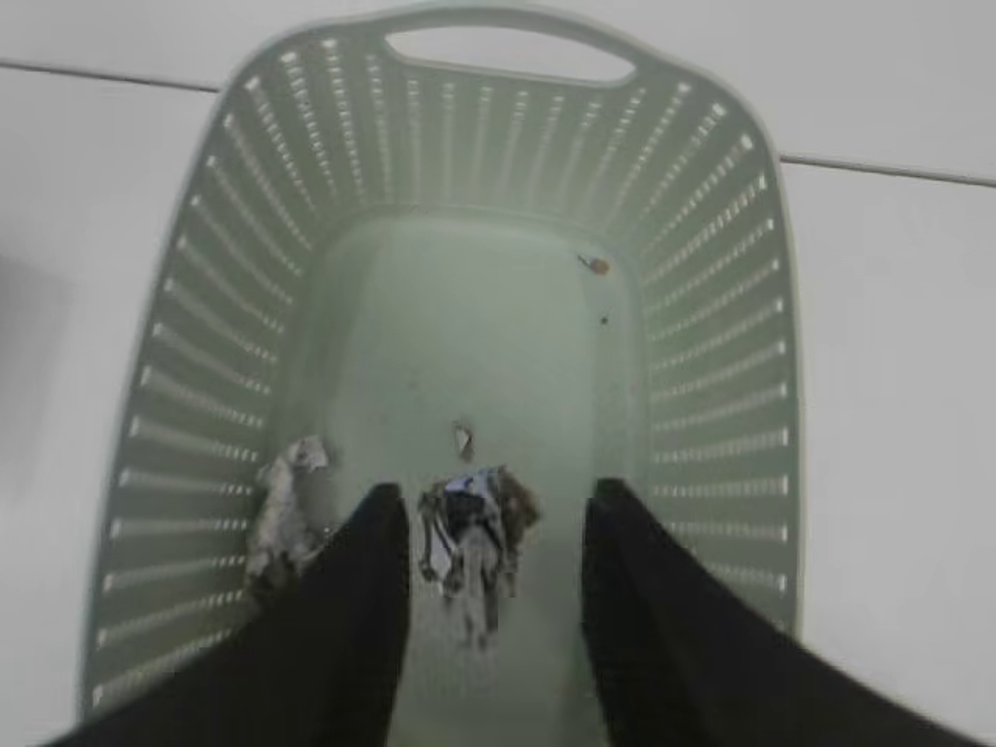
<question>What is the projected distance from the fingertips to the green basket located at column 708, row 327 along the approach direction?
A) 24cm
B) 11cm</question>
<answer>B)</answer>
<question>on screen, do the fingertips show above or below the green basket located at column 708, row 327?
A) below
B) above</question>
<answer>A)</answer>
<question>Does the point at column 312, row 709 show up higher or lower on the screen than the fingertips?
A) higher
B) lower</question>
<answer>B)</answer>
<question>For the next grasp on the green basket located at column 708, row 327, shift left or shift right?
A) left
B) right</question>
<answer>B)</answer>
